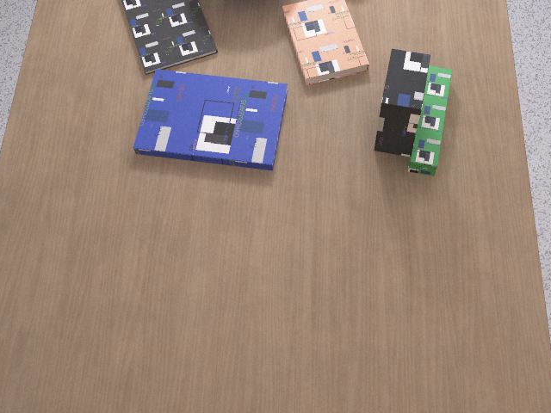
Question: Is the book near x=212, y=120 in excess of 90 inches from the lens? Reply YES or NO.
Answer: NO.

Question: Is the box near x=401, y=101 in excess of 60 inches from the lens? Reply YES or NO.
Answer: NO.

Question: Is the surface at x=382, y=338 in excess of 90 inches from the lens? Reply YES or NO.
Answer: NO.

